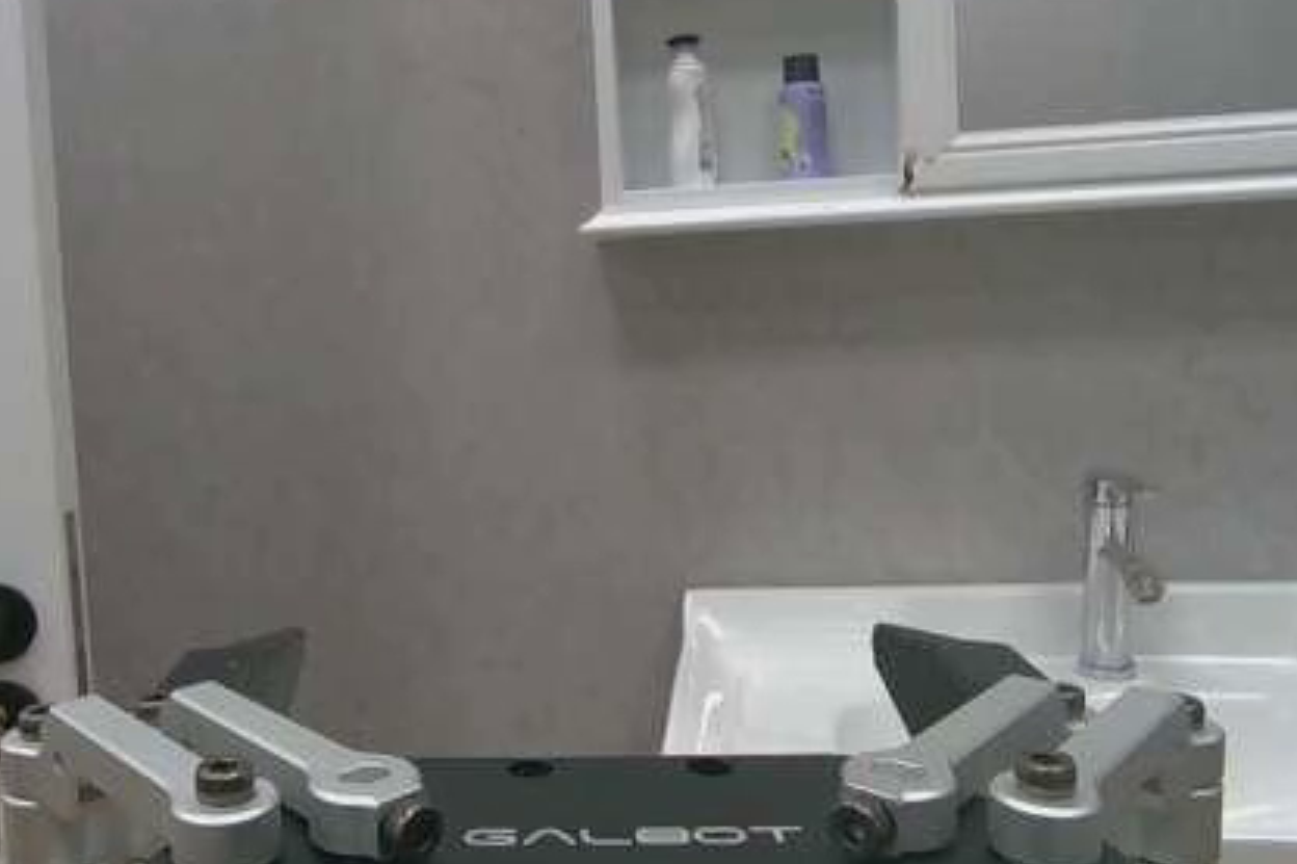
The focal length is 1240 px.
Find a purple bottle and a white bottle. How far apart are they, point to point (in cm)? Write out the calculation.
Purple bottle: pixel (805, 104), depth ≈ 26.0 cm
White bottle: pixel (693, 148), depth ≈ 26.7 cm
Difference in the image plane ≈ 2.4 cm
Depth difference = 26.7 − 26.0 = 0.7 cm
Total distance = √(difference in the image plane² + depth difference²) = √(2.4² + 0.7²) = 2.5 cm
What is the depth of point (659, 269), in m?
0.28
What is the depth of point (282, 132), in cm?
28.8
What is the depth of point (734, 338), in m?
0.28
